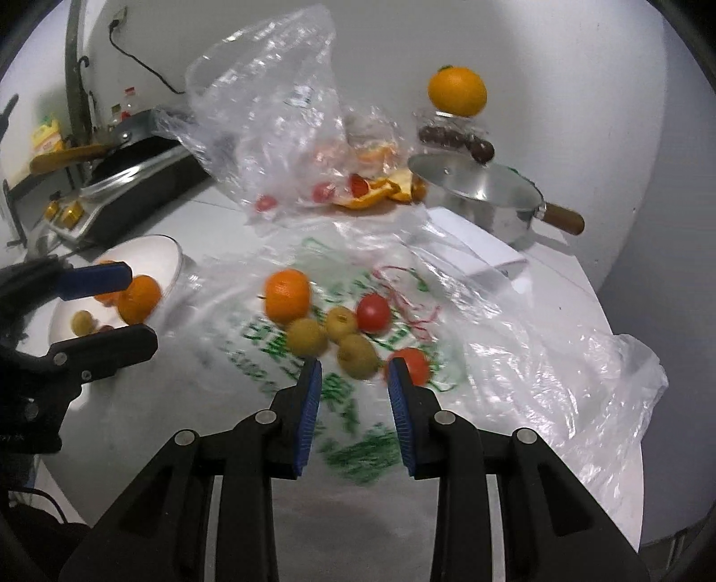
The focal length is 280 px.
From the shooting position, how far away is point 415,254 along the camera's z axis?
18.0 cm

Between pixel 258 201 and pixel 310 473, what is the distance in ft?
0.965

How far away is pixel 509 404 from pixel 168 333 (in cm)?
24.5

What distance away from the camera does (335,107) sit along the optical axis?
0.276 meters

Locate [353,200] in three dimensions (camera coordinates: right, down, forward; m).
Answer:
(0.000, -0.107, 0.307)

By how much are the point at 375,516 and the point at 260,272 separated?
193mm

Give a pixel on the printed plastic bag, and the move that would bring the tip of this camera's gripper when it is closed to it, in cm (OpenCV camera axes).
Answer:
(339, 407), offset (-0.9, 3.2, 2.7)

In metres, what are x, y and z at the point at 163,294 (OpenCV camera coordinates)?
(-0.151, 0.001, 0.180)

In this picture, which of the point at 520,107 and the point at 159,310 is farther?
the point at 520,107

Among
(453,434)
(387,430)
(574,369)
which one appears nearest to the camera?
(453,434)

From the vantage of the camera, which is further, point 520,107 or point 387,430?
point 520,107

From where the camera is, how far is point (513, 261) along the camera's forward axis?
179mm

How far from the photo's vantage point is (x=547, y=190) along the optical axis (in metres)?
0.463

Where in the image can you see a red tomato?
(414, 365)

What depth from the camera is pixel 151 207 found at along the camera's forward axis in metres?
0.338

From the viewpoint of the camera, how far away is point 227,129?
271 mm

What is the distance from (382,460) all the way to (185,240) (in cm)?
31.8

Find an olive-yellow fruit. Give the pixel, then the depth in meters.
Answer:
(357, 356), 0.161 meters

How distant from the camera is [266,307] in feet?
0.606

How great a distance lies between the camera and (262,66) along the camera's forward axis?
22.8 centimetres
